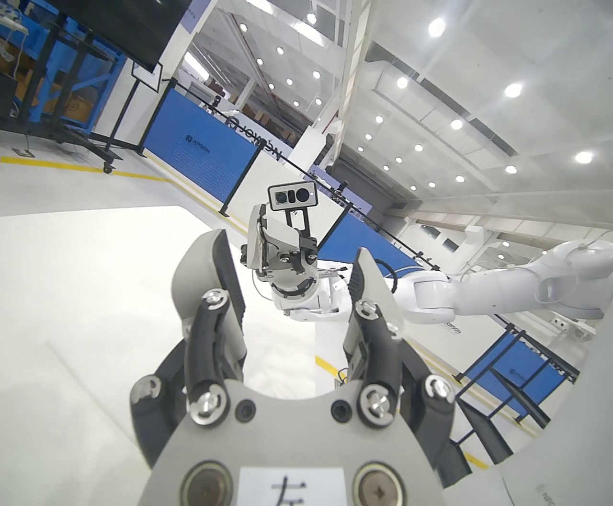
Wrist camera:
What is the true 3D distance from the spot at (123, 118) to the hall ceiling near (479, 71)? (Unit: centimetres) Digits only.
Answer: 428.0
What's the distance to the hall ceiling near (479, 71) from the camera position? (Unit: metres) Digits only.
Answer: 2.559
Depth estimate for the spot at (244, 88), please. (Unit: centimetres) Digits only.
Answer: 571.4
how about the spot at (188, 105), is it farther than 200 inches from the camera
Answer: no
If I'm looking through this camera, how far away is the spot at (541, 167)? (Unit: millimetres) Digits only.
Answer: 3201
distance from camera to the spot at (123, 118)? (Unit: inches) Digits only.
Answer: 99.0
